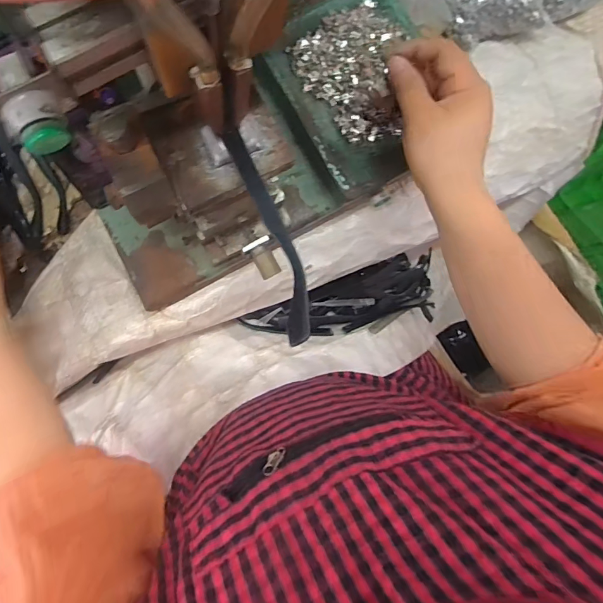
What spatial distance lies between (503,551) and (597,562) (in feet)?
0.130

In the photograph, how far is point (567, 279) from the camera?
2.557ft

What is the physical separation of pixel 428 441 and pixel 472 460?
0.026 m

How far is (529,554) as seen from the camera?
24.7 centimetres

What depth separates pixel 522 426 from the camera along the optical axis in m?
0.334

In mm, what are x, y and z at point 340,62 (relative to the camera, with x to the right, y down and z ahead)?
(39, -253, 406)

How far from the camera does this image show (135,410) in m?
0.500

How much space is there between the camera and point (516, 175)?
563 millimetres

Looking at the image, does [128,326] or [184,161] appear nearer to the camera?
[184,161]

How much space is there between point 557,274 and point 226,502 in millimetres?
713

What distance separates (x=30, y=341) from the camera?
0.395m

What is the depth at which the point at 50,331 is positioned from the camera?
404 mm

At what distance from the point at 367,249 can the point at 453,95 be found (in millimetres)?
207

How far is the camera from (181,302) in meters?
0.440

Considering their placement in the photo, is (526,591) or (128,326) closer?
(526,591)

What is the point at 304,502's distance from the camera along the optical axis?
28.9 cm

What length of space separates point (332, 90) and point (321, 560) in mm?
389

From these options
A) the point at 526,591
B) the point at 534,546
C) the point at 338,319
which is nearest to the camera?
the point at 526,591

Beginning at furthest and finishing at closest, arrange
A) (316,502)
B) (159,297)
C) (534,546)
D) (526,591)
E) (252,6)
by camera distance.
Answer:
(159,297)
(316,502)
(534,546)
(526,591)
(252,6)

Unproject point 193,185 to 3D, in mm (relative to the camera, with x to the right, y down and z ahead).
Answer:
(-71, -76, 247)

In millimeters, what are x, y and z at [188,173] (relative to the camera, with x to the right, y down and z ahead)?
(-74, -84, 247)

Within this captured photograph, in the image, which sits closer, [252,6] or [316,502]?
[252,6]

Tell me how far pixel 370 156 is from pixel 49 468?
38.5 centimetres
